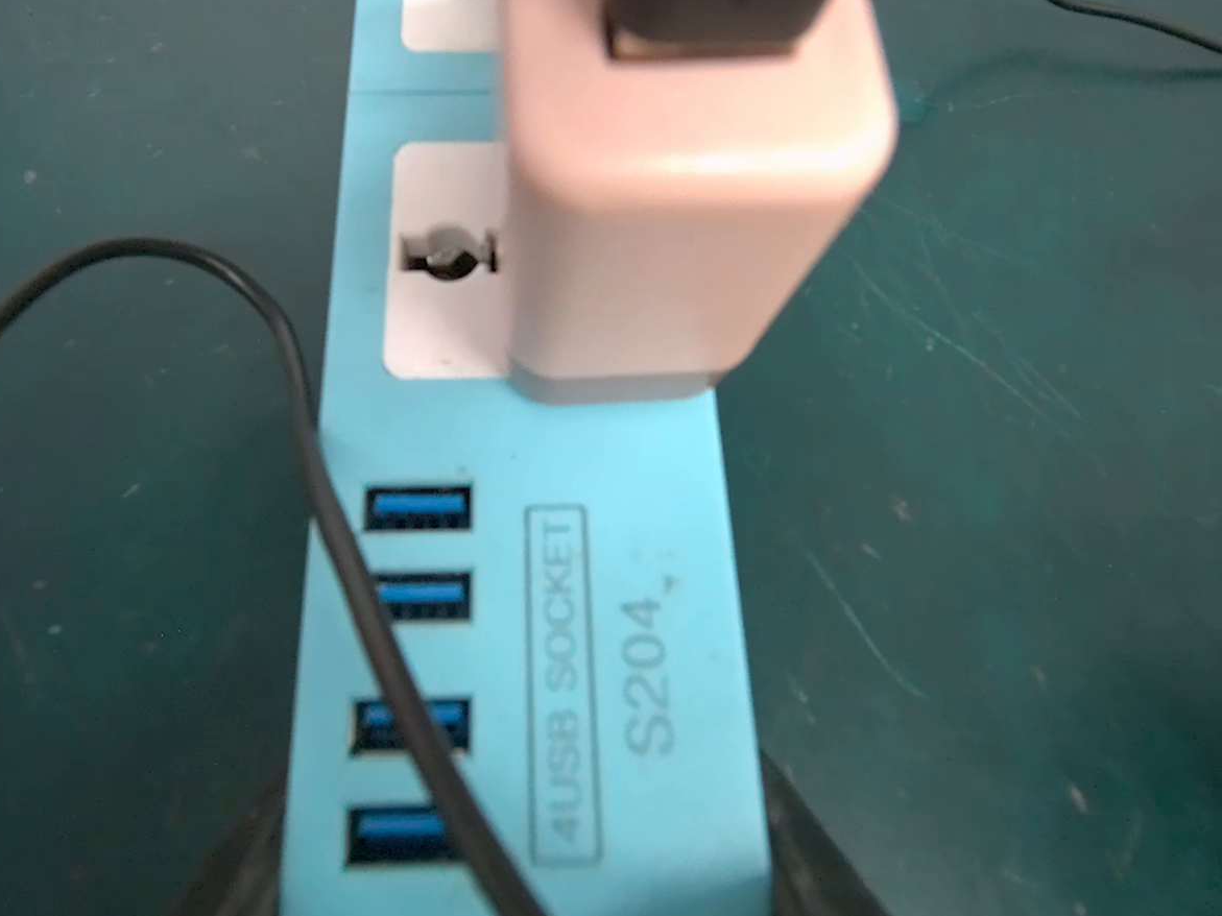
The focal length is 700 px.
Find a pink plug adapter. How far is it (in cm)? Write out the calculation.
Pixel: (694, 173)
Edges: (502, 92), (889, 85)
Apparent size = √((889 − 502)² + (92 − 85)²) = 387 px
Physical size ≈ 3.0 cm
Depth = focal length × physical size / apparent size = 700 × 3.0 / 387 = 5.4 cm
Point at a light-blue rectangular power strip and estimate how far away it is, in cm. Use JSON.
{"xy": [589, 659], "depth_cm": 7.3}
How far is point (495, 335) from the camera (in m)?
0.09
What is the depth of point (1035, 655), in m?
0.11
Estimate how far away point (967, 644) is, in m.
0.11
